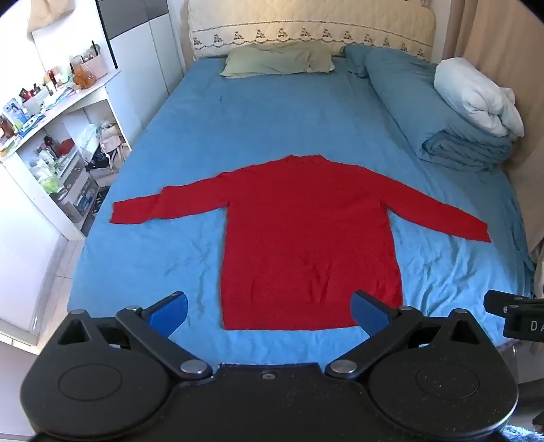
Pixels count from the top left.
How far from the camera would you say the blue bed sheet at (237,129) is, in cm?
approx. 93.4 cm

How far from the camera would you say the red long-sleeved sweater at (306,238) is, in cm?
approx. 60.4 cm

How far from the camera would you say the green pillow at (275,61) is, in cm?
approx. 122.0 cm

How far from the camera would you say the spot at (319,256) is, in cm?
approx. 57.3 cm

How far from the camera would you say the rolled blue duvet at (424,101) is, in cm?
approx. 77.0 cm

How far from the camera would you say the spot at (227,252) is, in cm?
approx. 57.4 cm

